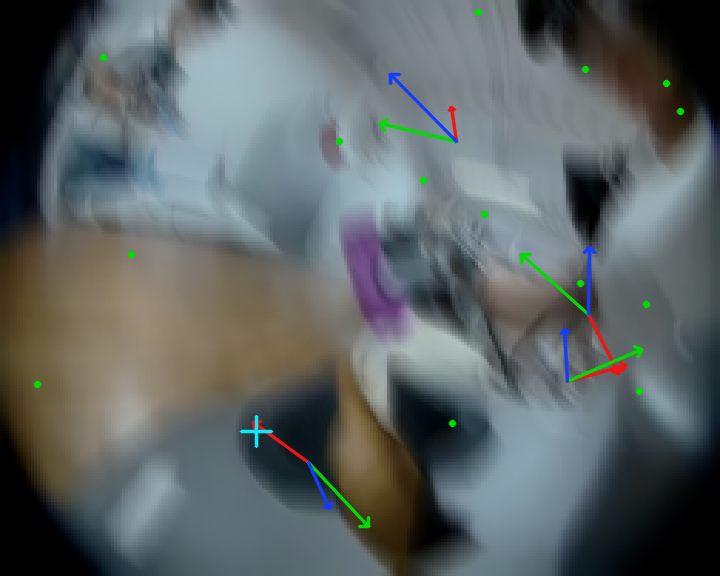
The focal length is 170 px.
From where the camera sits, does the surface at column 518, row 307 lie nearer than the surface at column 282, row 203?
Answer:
yep
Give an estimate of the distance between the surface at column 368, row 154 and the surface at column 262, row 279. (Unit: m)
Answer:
around 2.198 m
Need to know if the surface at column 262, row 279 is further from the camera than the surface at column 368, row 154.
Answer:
nope
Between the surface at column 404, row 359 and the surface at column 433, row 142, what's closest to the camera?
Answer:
the surface at column 404, row 359
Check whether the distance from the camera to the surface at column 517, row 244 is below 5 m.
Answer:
yep
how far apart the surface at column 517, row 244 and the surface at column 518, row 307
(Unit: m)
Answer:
around 4.163 m
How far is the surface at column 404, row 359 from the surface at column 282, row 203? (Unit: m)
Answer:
around 1.249 m
